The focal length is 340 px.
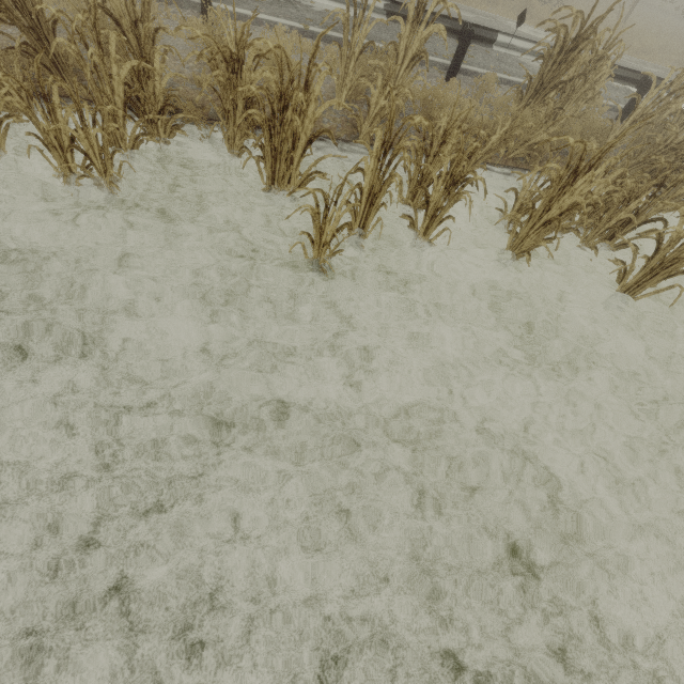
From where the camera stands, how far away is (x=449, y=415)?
347 centimetres

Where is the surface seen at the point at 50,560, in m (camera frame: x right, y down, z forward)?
(-1.84, 1.38, 2.17)

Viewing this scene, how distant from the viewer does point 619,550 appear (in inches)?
121

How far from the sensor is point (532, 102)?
591cm

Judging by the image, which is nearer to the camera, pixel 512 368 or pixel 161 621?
pixel 161 621

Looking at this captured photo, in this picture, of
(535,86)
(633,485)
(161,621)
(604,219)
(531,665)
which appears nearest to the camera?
(161,621)

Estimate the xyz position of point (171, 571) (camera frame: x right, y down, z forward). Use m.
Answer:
(-1.14, 1.53, 2.28)

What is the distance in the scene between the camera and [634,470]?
3.61 m

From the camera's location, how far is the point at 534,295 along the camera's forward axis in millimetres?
4918

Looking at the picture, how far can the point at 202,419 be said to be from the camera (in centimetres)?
288

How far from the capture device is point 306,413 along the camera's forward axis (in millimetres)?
3123

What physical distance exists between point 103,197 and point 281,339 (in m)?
2.78

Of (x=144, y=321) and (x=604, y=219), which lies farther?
(x=604, y=219)

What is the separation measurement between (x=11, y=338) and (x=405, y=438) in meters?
3.51

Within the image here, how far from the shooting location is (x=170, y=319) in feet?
10.9

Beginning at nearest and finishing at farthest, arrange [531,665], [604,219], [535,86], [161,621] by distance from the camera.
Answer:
[161,621]
[531,665]
[604,219]
[535,86]

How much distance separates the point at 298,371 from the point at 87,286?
2.20 m

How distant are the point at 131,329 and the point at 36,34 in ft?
11.3

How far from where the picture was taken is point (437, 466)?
3131 millimetres

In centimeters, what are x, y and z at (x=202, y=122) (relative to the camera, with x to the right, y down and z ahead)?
(-197, -310, 483)

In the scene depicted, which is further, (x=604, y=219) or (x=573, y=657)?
(x=604, y=219)

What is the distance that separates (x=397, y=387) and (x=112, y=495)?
252cm

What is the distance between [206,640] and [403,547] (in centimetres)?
146
